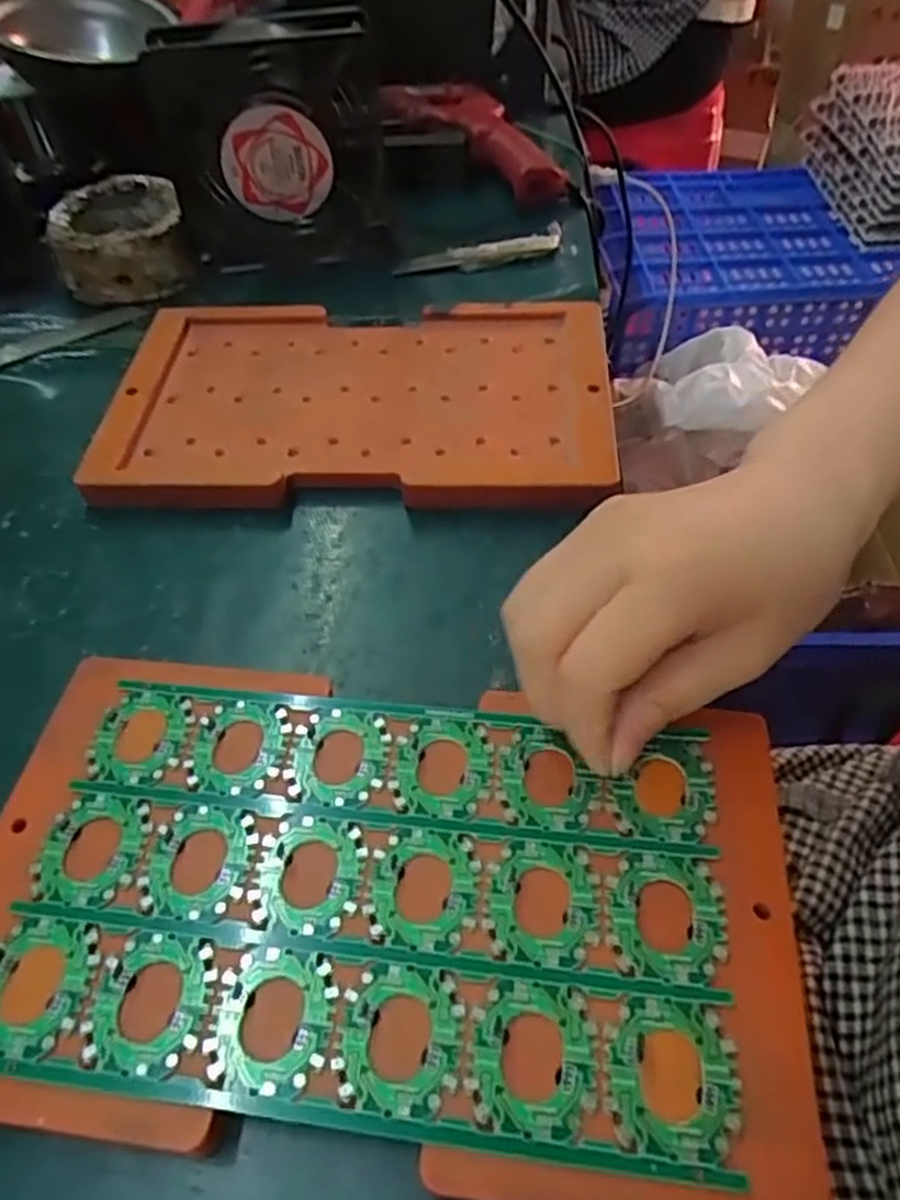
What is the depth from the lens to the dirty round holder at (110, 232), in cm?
48.5
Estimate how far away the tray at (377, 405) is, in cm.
38.5
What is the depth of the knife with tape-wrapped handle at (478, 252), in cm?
49.2
